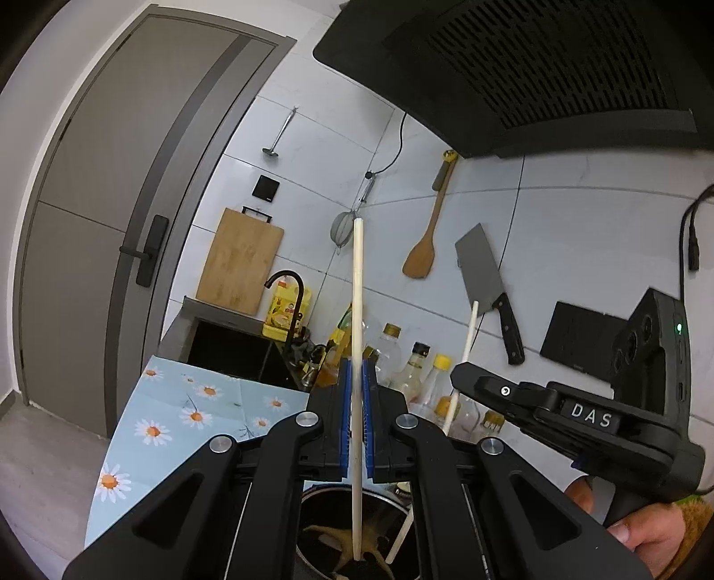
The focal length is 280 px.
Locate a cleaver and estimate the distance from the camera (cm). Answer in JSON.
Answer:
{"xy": [486, 277], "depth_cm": 47.6}

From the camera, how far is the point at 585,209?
327 millimetres

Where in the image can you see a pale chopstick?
[358,290]

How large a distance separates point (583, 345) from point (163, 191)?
1.291 meters

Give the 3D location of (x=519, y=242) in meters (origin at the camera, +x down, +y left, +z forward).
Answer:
(-0.103, -0.297, 0.440)

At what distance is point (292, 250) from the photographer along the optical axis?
1086 mm

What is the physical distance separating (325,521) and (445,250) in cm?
57.4

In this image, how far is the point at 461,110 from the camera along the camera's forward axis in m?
0.443

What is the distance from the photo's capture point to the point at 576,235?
13.35 inches

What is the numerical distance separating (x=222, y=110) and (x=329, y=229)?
713 millimetres

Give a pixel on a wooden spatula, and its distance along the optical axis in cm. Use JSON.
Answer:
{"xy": [424, 250], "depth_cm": 65.9}

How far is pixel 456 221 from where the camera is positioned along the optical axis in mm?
601

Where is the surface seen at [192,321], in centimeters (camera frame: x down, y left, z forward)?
(7.8, 57.8, 83.4)

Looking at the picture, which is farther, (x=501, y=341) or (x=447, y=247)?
(x=447, y=247)

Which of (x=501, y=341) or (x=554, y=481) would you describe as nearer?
(x=554, y=481)

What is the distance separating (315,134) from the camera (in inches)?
39.89

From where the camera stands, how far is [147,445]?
26.1 cm

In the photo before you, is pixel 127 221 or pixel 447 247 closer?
pixel 447 247

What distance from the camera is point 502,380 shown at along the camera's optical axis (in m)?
0.139

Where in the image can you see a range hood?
(535, 67)

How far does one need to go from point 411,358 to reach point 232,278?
77.3 centimetres

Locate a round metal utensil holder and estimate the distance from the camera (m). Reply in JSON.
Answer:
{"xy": [332, 513], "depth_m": 0.167}
